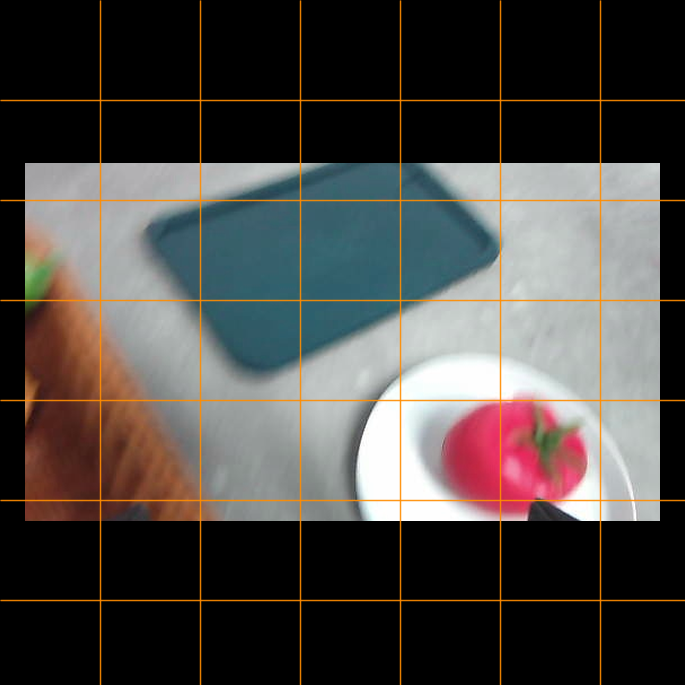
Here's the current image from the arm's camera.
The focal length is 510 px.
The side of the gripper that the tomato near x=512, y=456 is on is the right.
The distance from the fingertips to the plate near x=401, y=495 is 0.214 metres.
